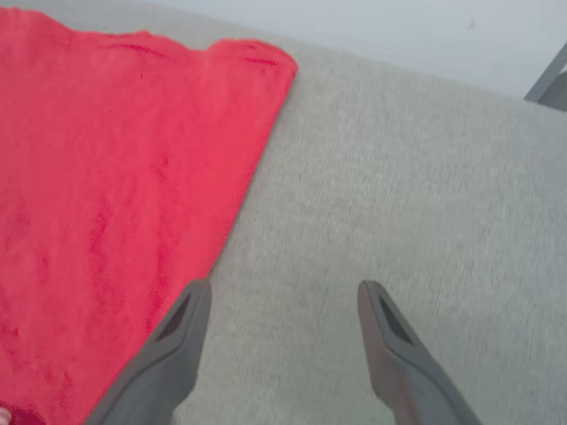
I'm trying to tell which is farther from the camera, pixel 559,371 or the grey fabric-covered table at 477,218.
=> The grey fabric-covered table at 477,218.
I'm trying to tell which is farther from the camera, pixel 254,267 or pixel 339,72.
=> Pixel 339,72.
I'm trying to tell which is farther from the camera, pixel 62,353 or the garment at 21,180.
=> The garment at 21,180.
